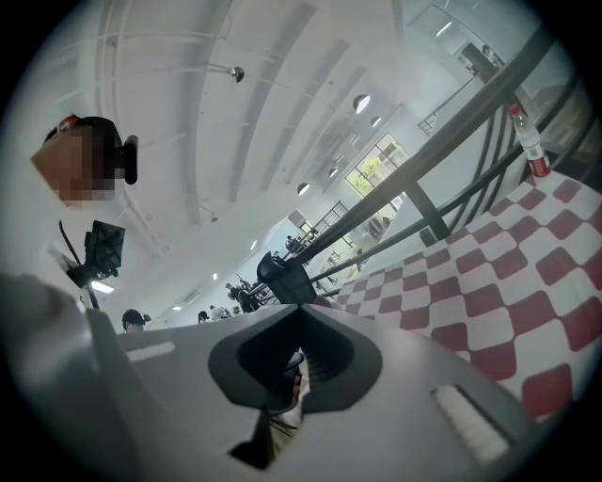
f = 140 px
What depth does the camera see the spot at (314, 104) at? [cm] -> 315.6 centimetres.
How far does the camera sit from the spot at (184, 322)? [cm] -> 386.6 centimetres.
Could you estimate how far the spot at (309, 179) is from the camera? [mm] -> 6201 millimetres.
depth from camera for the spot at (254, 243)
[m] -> 5.245 metres.
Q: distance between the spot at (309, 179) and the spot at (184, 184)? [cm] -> 494.2 centimetres.
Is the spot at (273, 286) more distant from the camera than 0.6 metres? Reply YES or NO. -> YES.
